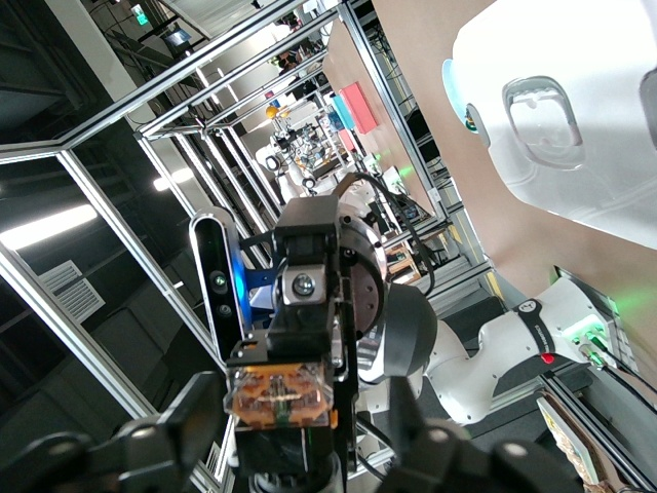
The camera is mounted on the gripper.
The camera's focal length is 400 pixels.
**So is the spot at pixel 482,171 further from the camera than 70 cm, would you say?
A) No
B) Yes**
B

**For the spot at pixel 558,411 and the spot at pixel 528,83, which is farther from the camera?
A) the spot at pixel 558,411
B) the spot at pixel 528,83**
A

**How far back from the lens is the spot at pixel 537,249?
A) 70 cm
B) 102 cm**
B

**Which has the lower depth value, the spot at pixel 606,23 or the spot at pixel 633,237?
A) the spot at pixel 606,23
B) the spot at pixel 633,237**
A

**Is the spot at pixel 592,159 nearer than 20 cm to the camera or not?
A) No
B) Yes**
A

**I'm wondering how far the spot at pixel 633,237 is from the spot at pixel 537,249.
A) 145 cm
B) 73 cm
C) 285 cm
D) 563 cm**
B

